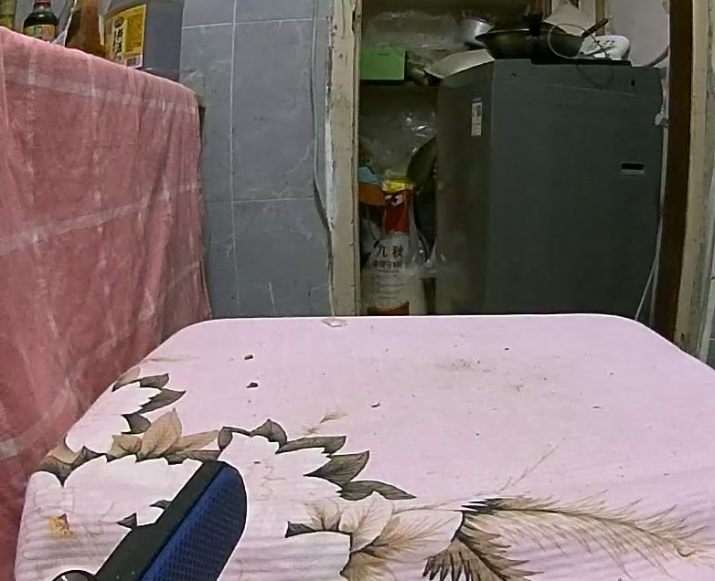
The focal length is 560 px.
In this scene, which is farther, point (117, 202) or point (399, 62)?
point (399, 62)

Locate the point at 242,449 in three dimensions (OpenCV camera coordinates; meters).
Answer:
(-0.066, 0.086, 0.297)

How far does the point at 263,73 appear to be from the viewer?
2.810 ft

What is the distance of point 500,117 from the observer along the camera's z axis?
1.245 meters

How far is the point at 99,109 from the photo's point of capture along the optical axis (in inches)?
17.31

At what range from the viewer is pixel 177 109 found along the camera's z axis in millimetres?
680

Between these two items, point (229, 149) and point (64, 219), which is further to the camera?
point (229, 149)

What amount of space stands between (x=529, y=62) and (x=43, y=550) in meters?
1.337

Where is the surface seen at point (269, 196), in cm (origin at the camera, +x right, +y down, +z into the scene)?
(-14.8, -15.2, 90.7)

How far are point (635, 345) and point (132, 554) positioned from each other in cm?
43.9

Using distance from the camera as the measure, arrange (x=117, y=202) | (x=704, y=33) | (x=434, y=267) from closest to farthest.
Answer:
(x=117, y=202) < (x=704, y=33) < (x=434, y=267)

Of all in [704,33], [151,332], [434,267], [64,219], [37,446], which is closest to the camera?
[37,446]

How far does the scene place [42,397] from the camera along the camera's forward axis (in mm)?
306

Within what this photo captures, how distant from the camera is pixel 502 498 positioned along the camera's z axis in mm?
236

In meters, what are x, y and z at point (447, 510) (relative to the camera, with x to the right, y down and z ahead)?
(0.037, 0.096, 0.230)

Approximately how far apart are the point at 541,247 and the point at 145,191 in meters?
1.022

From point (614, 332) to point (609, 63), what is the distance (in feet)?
3.579

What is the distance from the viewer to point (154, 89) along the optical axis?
0.583m

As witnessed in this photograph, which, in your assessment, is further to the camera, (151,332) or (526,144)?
(526,144)

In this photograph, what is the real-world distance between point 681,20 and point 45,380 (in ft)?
4.015

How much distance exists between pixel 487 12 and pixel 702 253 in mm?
1498

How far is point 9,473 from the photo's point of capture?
268 mm

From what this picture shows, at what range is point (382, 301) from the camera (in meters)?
1.881
